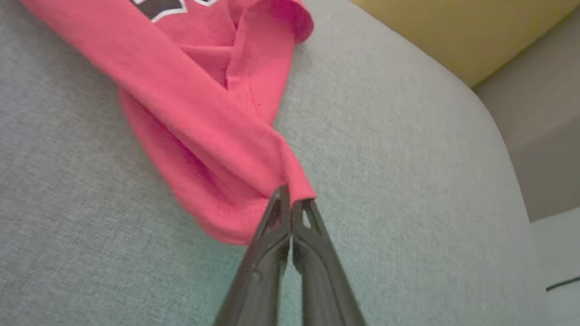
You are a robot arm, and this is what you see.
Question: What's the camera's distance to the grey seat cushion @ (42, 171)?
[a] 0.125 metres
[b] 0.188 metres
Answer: a

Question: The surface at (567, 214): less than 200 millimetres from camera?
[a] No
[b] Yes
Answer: a

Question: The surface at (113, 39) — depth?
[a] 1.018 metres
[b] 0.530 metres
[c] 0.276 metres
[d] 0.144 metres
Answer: d

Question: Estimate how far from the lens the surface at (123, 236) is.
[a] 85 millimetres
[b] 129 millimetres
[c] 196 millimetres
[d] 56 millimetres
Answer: b

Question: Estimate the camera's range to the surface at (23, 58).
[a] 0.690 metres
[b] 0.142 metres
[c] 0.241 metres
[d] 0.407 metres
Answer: b

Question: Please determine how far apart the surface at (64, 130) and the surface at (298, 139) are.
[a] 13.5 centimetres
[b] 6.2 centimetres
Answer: a

